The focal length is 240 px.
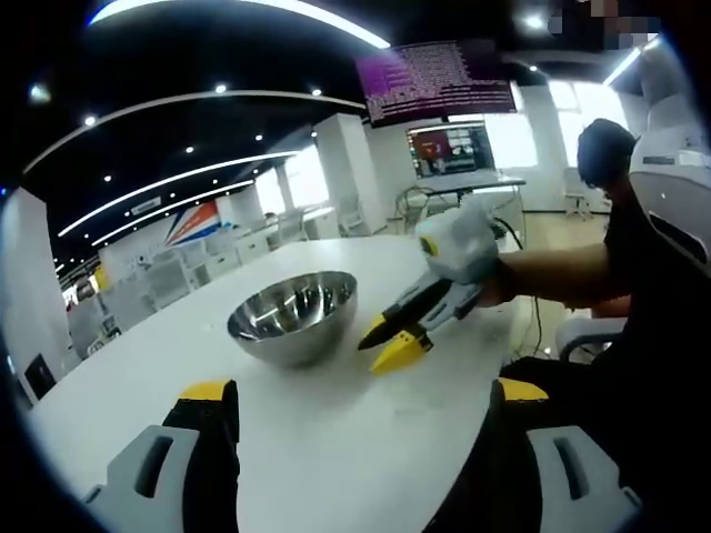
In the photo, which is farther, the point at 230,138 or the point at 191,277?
the point at 230,138

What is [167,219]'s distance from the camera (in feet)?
15.827

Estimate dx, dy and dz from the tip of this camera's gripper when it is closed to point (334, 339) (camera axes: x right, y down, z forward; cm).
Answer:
(-3.3, 3.4, 16.1)

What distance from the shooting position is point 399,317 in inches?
10.57

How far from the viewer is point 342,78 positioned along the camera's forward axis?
2.824 meters

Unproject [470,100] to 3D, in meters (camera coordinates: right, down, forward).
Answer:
(0.427, -0.682, 0.683)

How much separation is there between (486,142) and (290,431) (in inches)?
43.43

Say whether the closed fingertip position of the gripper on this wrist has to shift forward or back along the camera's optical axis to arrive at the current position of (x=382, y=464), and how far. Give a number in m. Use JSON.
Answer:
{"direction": "forward", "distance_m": 0.032}

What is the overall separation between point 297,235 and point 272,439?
2.757 m

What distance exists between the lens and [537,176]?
10.187 feet

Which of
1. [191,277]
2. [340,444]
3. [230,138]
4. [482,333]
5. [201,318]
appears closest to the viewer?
[340,444]

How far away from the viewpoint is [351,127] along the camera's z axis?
13.356 feet

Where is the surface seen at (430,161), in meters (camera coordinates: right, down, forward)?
(0.270, -0.442, 0.850)

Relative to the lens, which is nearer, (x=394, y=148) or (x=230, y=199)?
(x=394, y=148)

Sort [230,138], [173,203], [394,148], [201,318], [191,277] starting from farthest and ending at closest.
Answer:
1. [173,203]
2. [394,148]
3. [230,138]
4. [191,277]
5. [201,318]

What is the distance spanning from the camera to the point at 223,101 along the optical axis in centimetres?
215.3

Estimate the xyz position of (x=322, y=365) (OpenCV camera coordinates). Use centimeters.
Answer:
(-5.7, 13.3, 31.0)

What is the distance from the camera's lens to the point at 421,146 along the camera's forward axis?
0.833 metres

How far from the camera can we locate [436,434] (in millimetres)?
173

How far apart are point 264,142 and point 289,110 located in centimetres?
143.5

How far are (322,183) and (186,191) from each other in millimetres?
4020

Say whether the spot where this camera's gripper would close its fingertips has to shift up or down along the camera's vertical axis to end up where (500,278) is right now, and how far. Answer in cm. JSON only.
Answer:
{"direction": "up", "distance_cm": 4.3}

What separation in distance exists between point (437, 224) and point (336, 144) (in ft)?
15.198

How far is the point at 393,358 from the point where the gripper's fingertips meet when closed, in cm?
10.2

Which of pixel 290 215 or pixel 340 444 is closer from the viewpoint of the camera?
pixel 340 444

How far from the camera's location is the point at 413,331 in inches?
8.63

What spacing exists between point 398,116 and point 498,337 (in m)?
0.873
